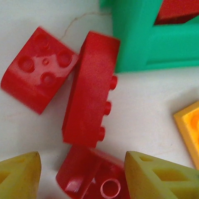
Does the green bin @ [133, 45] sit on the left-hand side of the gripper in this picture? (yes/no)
No
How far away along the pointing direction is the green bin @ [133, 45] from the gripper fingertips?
About 15 mm
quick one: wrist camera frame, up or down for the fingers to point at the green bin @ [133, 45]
Up
